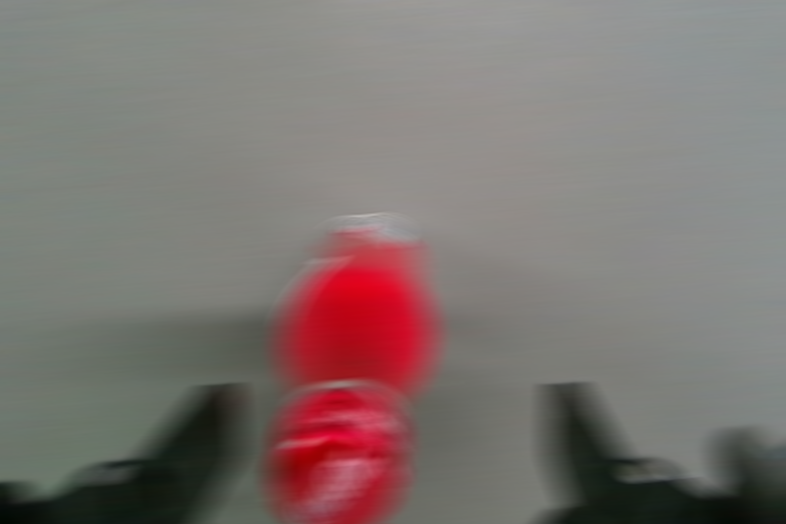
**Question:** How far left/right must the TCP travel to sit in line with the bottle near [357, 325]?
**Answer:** 0.8 cm to the left.

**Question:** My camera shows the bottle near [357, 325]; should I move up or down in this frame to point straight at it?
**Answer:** Up.

